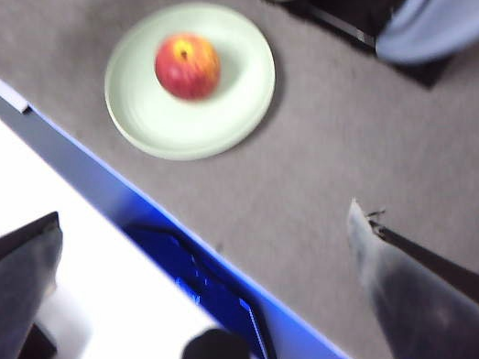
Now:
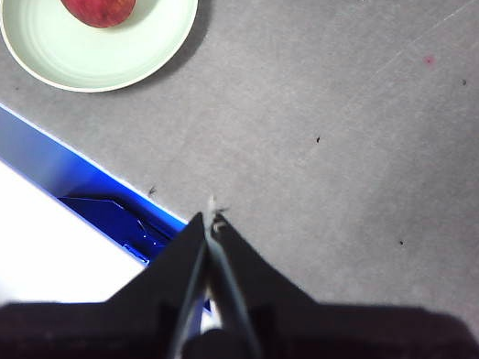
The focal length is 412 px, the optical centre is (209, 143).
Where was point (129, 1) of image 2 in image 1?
[214, 82]
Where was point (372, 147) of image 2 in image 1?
[431, 230]
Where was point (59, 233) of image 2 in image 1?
[137, 278]
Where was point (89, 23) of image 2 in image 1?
[178, 98]
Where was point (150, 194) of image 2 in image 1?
[218, 250]
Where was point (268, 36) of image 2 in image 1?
[335, 117]
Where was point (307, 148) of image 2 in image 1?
hidden
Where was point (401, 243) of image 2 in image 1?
hidden
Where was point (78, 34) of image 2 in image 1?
[167, 104]
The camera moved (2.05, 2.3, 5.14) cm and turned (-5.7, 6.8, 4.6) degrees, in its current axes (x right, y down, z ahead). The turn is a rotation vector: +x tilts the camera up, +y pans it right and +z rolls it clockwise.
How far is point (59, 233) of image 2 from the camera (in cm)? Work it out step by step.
Match in image 1: (137, 278)
Lens distortion: small
Corrected for the turn = (137, 278) rotated by (5.7, -6.8, -4.6) degrees = (98, 244)
Disparity in x = 98 − 59 = 39 px
Pixels from centre = 98 − 209 = -111 px
Depth = (focal length × move right − pixels from centre × move ahead) ÷ disparity = (412 × 2.05 − (-111) × 5.14) ÷ 39 = (844.6 − (-570.54)) ÷ 39 = 1415.14 ÷ 39 = 36.3 cm
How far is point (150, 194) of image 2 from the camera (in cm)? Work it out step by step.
Match in image 1: (218, 250)
Lens distortion: small
Corrected for the turn = (218, 250) rotated by (5.7, -6.8, -4.6) degrees = (176, 208)
Disparity in x = 176 − 150 = 26 px
Pixels from centre = 176 − 209 = -33 px
Depth = (focal length × move right − pixels from centre × move ahead) ÷ disparity = (412 × 2.05 − (-33) × 5.14) ÷ 26 = (844.6 − (-169.62)) ÷ 26 = 1014.22 ÷ 26 = 39.0 cm
